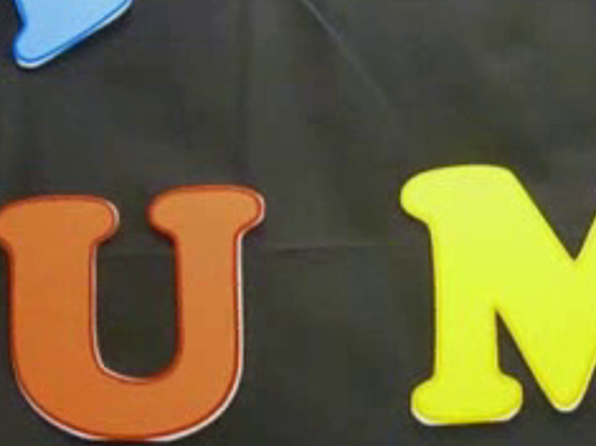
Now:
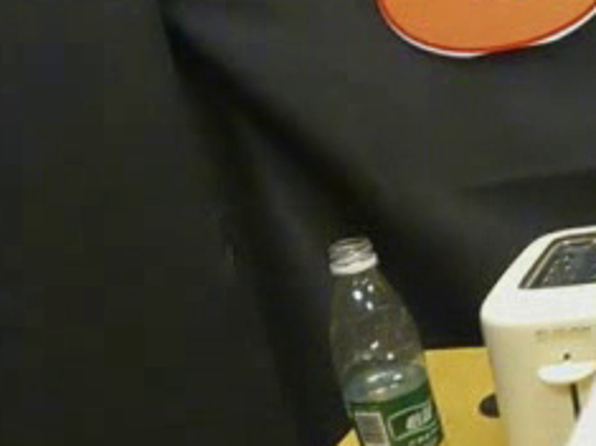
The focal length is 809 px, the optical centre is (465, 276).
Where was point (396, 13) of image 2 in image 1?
[28, 380]
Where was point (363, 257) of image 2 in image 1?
out of view
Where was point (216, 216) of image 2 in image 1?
out of view
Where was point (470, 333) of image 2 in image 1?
out of view
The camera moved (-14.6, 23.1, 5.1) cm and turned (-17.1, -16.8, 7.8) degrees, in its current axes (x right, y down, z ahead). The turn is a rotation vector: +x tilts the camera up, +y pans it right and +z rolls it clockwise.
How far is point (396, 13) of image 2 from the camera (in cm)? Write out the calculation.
Same point in image 1: (28, 380)
Lens distortion: too large to triangulate
Depth ≈ 79.5 cm
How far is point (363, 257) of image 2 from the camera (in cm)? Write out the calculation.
Same point in image 1: out of view, so can't triangulate
Depth ≈ 49.3 cm
